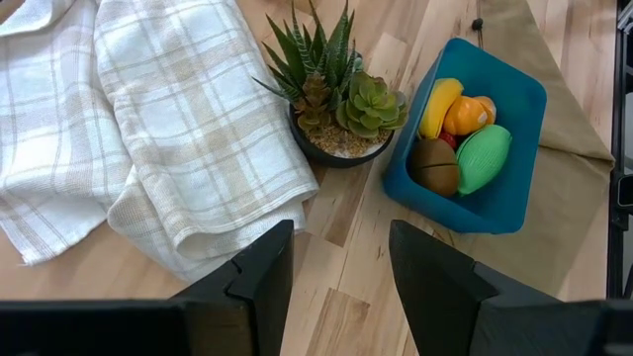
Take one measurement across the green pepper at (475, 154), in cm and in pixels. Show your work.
Actual size ≈ 4.9 cm
Endpoints: (463, 142), (495, 175)
Size in the image = √((495 − 463)² + (175 − 142)²) = 46 px
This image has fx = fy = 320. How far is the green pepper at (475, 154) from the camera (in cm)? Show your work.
Depth = focal length × actual size / size in the image = 320 × 4.9 / 46 = 34.1 cm
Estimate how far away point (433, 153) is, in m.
0.32
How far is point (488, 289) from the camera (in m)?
0.06
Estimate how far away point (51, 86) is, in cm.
28.8
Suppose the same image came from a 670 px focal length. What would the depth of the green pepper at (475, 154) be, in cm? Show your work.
Depth = focal length × actual size / size in the image = 670 × 4.9 / 46 = 71.4 cm
